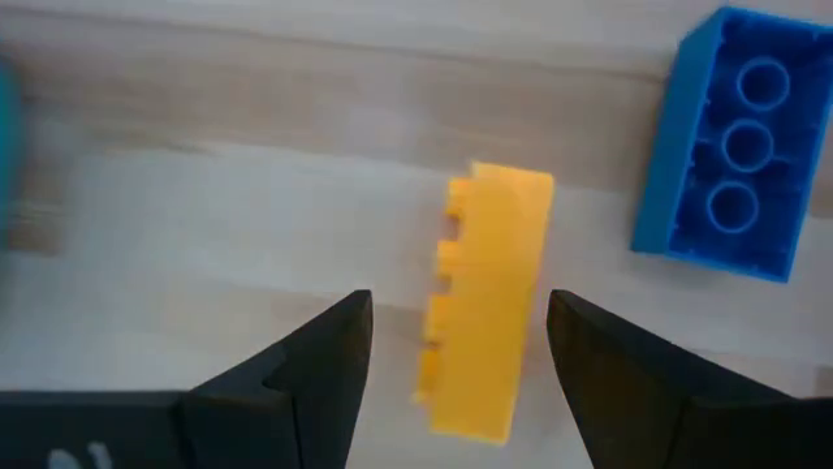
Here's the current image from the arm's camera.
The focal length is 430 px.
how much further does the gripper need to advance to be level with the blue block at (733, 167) About 1.3 cm.
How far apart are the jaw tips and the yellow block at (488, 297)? About 0.8 cm.
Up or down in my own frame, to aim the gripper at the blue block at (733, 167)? It's up.
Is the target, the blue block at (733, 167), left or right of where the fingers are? Pretty sure it's right.
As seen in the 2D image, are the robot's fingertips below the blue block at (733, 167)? Yes.
